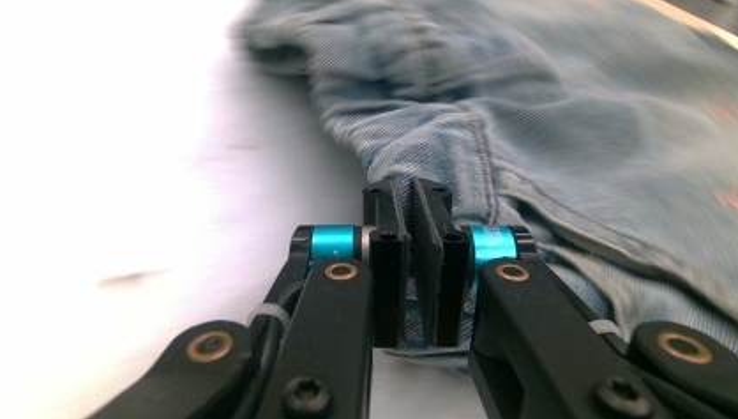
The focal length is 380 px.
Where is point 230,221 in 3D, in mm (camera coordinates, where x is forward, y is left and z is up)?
(154, 56, -5)

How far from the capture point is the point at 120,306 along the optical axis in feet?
0.419

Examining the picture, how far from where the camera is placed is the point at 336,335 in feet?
0.193

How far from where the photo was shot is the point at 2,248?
0.132 m

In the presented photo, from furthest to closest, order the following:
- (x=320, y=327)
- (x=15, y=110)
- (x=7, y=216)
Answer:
1. (x=15, y=110)
2. (x=7, y=216)
3. (x=320, y=327)

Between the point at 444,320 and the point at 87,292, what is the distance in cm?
11.9

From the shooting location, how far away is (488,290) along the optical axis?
7.2 centimetres

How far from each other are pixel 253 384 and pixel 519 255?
0.061 metres

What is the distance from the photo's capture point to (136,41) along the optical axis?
0.212m

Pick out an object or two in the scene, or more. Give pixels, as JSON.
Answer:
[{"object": "denim", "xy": [567, 110]}]

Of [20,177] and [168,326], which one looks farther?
[20,177]

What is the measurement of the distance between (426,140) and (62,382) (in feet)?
0.467

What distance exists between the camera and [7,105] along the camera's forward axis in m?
0.170

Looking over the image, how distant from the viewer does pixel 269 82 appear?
21.0 centimetres

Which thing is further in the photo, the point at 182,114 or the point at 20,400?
the point at 182,114

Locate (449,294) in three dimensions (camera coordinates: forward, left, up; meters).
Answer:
(0.085, -0.018, -0.019)

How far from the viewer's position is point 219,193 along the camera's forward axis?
0.161m

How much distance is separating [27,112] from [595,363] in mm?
227
